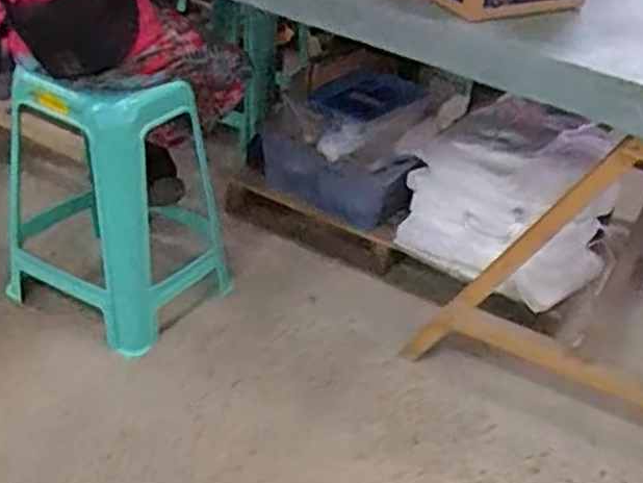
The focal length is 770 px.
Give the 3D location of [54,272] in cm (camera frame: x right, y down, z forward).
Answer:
(-61.0, 7.2, 182.5)

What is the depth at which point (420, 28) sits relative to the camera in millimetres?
1386

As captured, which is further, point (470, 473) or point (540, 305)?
point (540, 305)

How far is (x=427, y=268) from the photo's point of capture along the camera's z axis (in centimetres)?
190.2

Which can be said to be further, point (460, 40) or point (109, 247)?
point (109, 247)

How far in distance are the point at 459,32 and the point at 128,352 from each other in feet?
3.20

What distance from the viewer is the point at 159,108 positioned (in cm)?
158.6

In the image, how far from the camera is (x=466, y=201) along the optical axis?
72.65 inches

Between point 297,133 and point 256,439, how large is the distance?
0.79 meters

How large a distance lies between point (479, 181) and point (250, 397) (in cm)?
72.9

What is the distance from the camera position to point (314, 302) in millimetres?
1961

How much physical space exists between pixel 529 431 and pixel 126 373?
2.899 feet

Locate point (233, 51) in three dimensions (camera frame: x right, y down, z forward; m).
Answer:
(-0.184, -0.400, 1.675)

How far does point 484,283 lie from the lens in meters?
1.63

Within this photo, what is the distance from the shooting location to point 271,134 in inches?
78.28

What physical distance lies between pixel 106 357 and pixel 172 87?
23.73 inches

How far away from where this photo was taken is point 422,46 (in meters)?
1.38

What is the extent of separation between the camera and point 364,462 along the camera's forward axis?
5.126 feet

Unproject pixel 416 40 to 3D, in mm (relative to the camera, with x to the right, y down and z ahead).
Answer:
(170, -357, 1384)

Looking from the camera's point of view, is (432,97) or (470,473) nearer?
(470,473)

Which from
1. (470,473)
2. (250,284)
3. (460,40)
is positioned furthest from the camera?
(250,284)

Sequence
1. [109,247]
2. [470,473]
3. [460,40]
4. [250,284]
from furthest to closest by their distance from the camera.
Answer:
[250,284] > [109,247] > [470,473] > [460,40]

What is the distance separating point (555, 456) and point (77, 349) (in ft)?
3.51
